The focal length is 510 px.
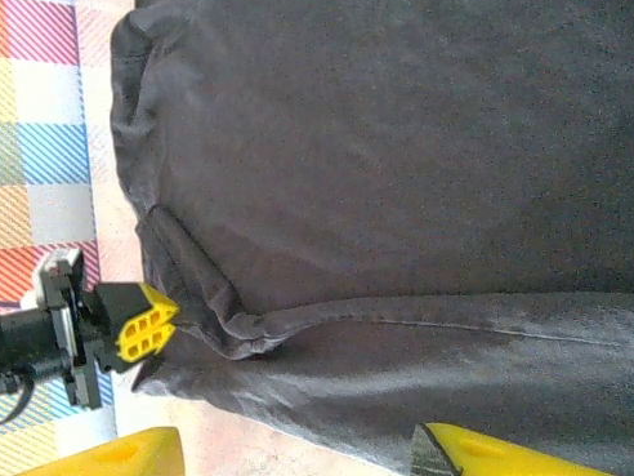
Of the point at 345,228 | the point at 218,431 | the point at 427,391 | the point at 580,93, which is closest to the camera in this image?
the point at 580,93

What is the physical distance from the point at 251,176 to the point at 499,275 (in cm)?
20.6

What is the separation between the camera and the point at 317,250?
32.7cm

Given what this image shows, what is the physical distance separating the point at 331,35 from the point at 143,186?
321 mm

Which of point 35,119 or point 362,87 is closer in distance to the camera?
point 362,87

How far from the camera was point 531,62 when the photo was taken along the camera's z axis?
213 millimetres

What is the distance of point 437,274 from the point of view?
25.6 cm

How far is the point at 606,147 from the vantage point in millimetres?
194

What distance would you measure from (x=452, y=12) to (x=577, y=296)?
137mm

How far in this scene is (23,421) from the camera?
690mm

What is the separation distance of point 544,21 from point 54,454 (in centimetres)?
81.0

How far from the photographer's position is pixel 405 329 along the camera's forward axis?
274 millimetres

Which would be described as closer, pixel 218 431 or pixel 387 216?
pixel 387 216

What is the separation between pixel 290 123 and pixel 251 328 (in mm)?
147

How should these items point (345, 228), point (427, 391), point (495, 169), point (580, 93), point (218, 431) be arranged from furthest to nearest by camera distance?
point (218, 431) > point (345, 228) > point (427, 391) > point (495, 169) > point (580, 93)

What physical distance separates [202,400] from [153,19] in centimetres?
36.0

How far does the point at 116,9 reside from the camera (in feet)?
1.828

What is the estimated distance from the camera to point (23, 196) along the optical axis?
2.271 ft

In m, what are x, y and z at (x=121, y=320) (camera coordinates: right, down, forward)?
(-0.146, 0.062, 0.368)

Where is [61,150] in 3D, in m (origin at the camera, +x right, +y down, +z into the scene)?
(-0.374, -0.128, 0.723)

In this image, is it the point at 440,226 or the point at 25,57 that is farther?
the point at 25,57

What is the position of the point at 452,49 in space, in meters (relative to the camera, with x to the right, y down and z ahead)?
(0.062, -0.086, 0.240)

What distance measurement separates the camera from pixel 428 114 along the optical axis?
254 mm
